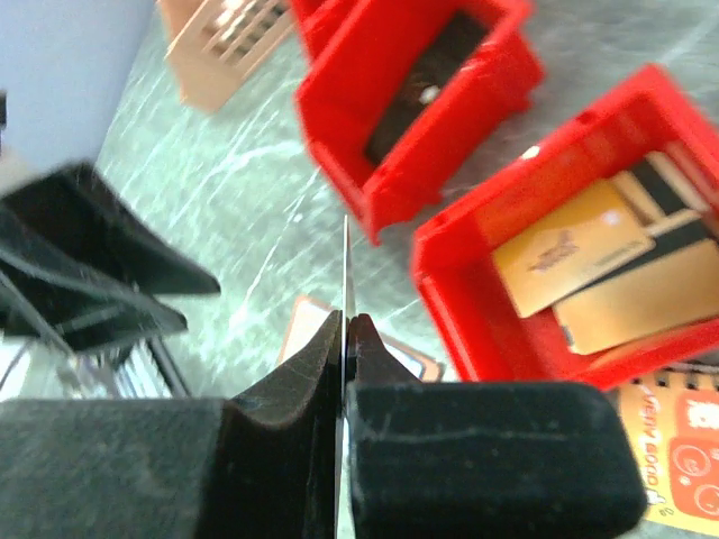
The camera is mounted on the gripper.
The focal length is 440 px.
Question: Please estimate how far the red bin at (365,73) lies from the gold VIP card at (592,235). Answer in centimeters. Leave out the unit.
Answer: 21.2

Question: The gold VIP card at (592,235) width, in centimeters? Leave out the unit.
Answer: 4.9

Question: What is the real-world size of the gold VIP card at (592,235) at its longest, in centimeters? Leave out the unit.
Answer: 8.7

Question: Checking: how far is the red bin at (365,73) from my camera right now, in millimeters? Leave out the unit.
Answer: 352

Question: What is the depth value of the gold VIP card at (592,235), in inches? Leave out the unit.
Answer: 10.4

